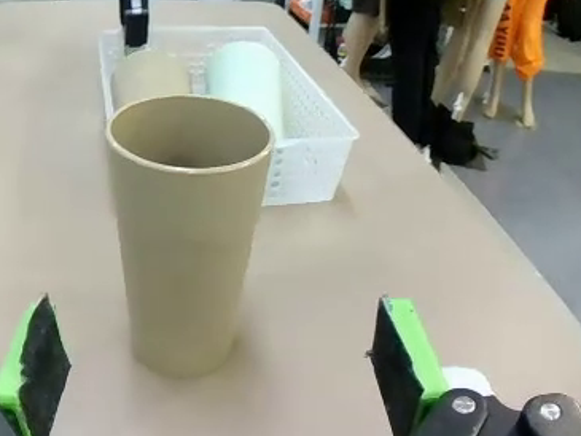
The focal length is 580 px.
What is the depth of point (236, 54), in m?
0.585
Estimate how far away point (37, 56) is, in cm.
80.6
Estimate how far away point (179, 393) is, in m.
0.329
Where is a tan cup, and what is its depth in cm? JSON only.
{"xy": [183, 242], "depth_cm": 28.2}
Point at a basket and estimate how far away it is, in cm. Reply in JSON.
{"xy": [311, 158], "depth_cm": 48.3}
